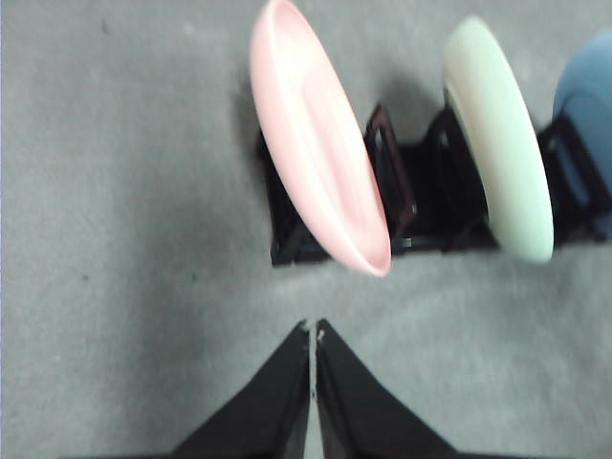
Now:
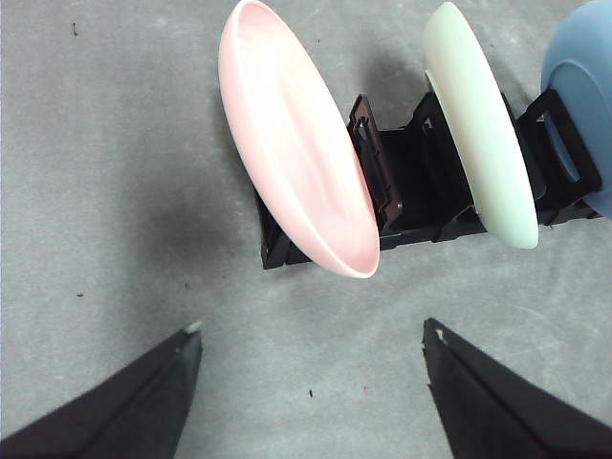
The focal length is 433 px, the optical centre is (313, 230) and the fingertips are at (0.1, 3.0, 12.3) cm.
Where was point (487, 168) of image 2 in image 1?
[506, 175]
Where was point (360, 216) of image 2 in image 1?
[371, 220]
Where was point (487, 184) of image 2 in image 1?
[505, 192]
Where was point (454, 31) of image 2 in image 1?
[480, 45]
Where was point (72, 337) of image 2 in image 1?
[73, 318]
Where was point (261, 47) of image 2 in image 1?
[288, 49]
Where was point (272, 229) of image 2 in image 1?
[282, 228]
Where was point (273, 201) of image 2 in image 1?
[298, 193]
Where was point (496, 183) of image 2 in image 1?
[515, 189]
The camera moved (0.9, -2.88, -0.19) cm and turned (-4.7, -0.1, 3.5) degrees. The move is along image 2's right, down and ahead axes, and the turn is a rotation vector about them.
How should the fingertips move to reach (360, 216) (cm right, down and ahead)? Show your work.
In image 1: (371, 220)
Lens distortion: small
With the camera's turn undone = (371, 220) rotated by (4.7, 0.1, -3.5) degrees = (370, 181)
Shift in y = 181 - 216 = -35 px
Pixels from centre = 181 - 230 = -49 px
Depth = (focal length * move down - pixels from centre * move ahead) / shift = (433 * (-2.88) - (-49) * (-0.19)) / (-35) = (-1247.04 - 9.31) / (-35) = -1256.35 / (-35) = 35.9 cm
Right of the camera = (x - centre x) * depth / focal length = (360 - 313) * 35.9 / 433 = 3.9 cm
Down from the camera = (y - centre y) * depth / focal length = (216 - 230) * 35.9 / 433 = -1.2 cm
From the fingertips = (right, down, depth) - fingertips = (3.9, -1.2, 35.9) - (0.1, 3.0, 12.3) = (3.8, -4.2, 23.6) cm
Is that point where the fingertips would close? no
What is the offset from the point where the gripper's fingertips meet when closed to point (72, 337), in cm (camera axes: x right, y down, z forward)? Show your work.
In image 1: (73, 318)
Lens distortion: small
With the camera's turn undone = (73, 318) rotated by (4.7, 0.1, -3.5) degrees = (82, 296)
Shift in y = 296 - 337 = -41 px
Pixels from centre = 296 - 230 = 66 px
Depth = (focal length * move down - pixels from centre * move ahead) / shift = (433 * (-2.88) - 66 * (-0.19)) / (-41) = (-1247.04 - (-12.54)) / (-41) = -1234.5 / (-41) = 30.1 cm
Right of the camera = (x - centre x) * depth / focal length = (72 - 313) * 30.1 / 433 = -16.8 cm
Down from the camera = (y - centre y) * depth / focal length = (337 - 230) * 30.1 / 433 = 7.4 cm
From the fingertips = (right, down, depth) - fingertips = (-16.8, 7.4, 30.1) - (0.1, 3.0, 12.3) = (-16.9, 4.4, 17.8) cm
Is that point where the fingertips would close? no
